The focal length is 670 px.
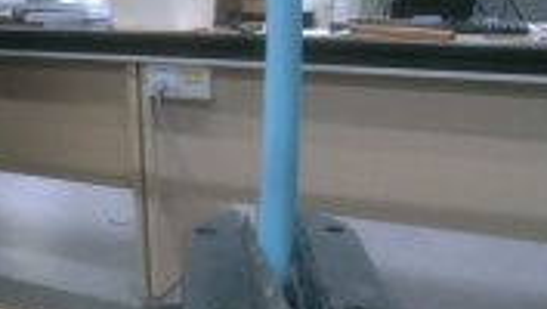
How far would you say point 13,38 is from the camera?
1300 mm

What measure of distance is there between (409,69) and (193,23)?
0.768 meters

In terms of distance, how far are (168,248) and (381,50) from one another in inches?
38.06

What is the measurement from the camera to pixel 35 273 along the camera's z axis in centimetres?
197.2

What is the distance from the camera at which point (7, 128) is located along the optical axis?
1801mm

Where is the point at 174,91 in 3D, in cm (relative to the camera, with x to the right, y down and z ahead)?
(-24.1, -14.9, 161.5)

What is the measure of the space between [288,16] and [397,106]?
4.542ft

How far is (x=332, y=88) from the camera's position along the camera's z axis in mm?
1493

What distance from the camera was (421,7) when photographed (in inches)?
76.54

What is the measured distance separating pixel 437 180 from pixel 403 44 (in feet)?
1.845

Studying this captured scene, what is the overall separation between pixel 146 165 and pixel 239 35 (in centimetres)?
62.2

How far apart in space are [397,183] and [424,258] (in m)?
0.672

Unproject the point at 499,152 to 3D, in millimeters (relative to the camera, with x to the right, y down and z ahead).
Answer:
(450, 1, 1417)

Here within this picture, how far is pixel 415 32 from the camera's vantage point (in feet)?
4.829

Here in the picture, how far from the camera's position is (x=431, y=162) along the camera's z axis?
1.469 metres

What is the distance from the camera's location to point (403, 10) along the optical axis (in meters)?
1.954

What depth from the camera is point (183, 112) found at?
1629mm

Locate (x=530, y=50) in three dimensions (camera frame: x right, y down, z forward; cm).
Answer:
(35.3, -14.1, 99.6)
